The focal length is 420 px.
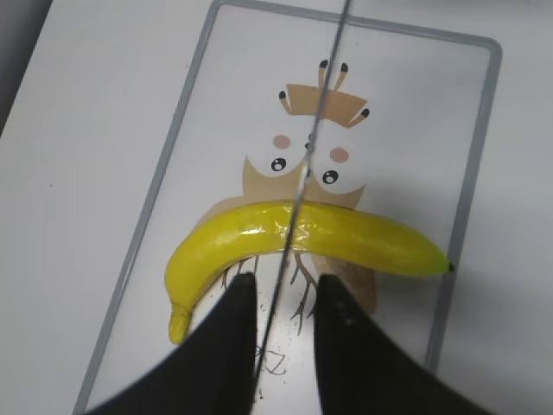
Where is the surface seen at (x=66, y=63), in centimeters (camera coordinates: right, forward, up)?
(-16.9, 34.2, 10.5)

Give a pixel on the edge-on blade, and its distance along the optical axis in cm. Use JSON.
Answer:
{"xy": [320, 112], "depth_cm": 30.0}

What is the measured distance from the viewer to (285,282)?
288 millimetres

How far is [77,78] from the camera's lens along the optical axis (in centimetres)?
33.8

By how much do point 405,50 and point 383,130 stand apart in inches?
2.29

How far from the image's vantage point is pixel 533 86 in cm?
28.2

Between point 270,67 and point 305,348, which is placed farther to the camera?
point 270,67

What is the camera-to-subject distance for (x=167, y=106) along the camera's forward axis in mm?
322

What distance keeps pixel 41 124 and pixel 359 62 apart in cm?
25.1

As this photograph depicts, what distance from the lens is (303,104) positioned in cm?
30.2

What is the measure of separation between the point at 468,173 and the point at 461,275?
6.6cm

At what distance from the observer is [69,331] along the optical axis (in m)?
0.314

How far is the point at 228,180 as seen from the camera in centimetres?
30.4

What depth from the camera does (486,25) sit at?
292 mm

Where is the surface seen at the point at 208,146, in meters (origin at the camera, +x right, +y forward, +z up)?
(-0.051, 0.310, 0.035)

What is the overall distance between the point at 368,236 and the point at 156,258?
0.501ft

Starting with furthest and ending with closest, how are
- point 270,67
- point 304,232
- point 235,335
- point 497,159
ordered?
point 270,67, point 497,159, point 304,232, point 235,335

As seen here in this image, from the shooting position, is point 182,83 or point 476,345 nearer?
point 476,345
